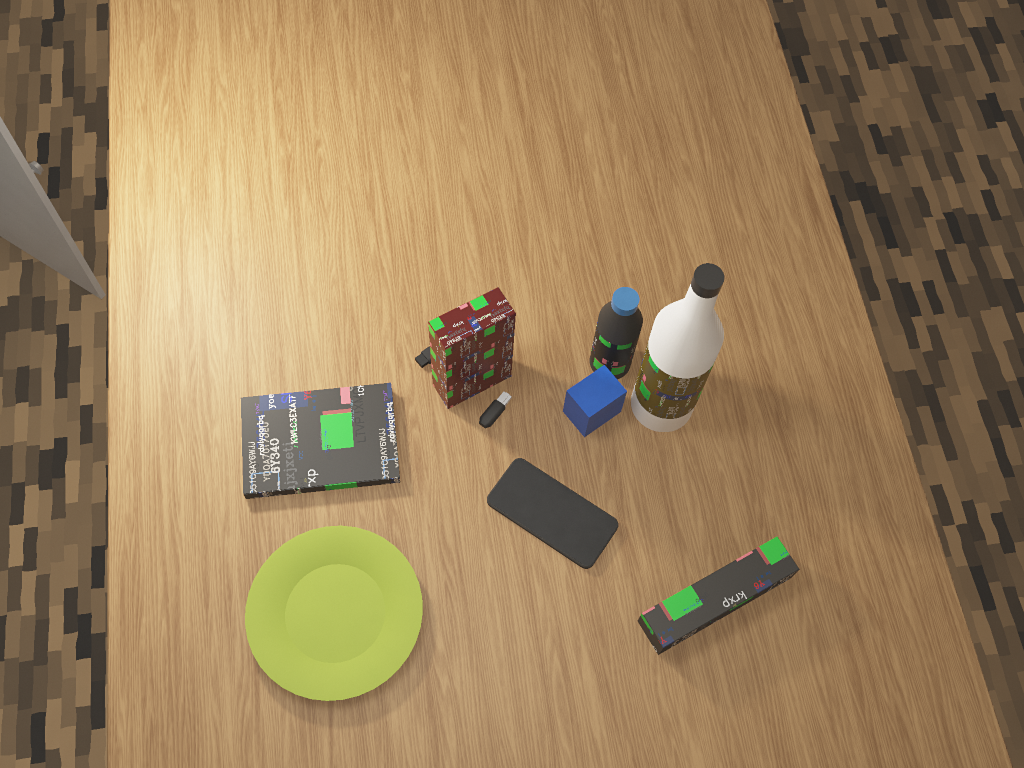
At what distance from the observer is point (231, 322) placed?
54.85 inches

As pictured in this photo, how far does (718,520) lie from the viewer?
130.4cm

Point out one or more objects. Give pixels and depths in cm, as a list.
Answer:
- block [594,401]: 129.8 cm
- plug [494,410]: 134.0 cm

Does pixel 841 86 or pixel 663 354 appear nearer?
pixel 663 354

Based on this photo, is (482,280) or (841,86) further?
(841,86)

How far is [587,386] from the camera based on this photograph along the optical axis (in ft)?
4.283

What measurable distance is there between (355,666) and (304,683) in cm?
5.6

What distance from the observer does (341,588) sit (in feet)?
4.104

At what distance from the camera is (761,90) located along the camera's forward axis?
1.577 metres

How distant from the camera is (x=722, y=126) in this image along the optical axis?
60.92 inches

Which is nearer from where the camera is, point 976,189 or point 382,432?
point 382,432

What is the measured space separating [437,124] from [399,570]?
0.629 meters

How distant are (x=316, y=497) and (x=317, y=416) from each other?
3.80 inches

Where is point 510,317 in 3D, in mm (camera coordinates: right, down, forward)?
(-2, -73, 1230)

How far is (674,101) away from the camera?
61.55 inches

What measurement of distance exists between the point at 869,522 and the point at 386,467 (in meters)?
0.565

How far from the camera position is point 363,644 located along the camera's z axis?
4.020ft

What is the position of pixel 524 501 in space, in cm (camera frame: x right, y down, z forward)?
(1.4, 13.6, 129.7)
